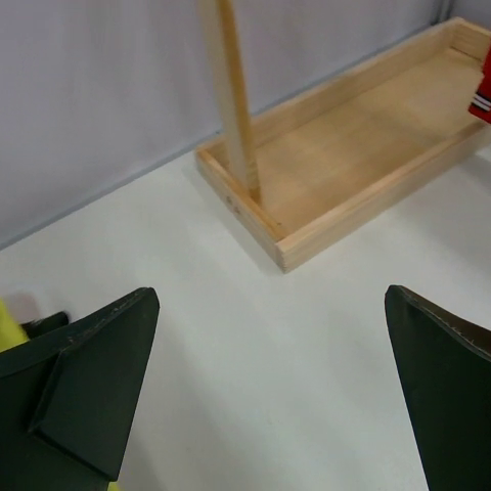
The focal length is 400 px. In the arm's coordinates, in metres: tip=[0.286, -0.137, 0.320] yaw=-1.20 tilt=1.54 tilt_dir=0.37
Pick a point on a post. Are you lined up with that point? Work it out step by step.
Post: at (217, 14)
Where the gripper would land if lowered vertically: (308, 459)
Offset right in the picture ≈ -0.048 m
Offset up in the picture ≈ 0.283 m
Picture right, in the arm's axes = (cos(yaw), sin(yaw)) = (cos(-1.20), sin(-1.20)) = (0.362, -0.932)
Picture up, in the arm's axes = (-sin(yaw), cos(yaw)) = (0.932, 0.362)
Move = offset right × picture right + offset up × picture up = -0.048 × (0.362, -0.932) + 0.283 × (0.932, 0.362) = (0.246, 0.147) m
Target = tip + move = (0.286, -0.137) + (0.246, 0.147) = (0.532, 0.010) m
Distance to move = √(0.246² + 0.147²) = 0.287 m
Lined up (within 0.02 m)? 0.287 ≥ 0.02, so no
